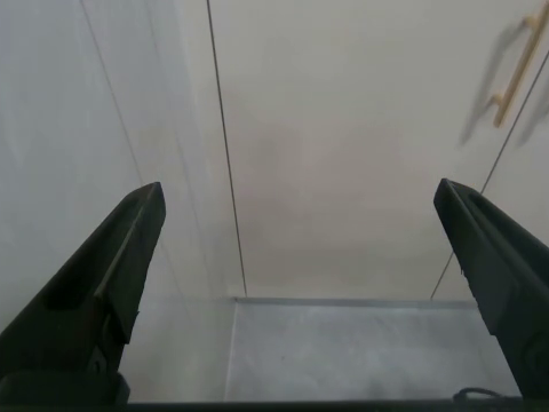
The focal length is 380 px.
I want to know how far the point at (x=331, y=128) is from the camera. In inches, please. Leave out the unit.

17.8

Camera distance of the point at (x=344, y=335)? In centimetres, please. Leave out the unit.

81.7

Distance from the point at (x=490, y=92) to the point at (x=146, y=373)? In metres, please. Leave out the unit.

0.463

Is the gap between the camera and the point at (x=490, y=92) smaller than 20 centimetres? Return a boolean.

false

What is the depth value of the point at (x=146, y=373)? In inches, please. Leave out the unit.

13.5

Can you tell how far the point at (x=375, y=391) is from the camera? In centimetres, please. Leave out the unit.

74.4

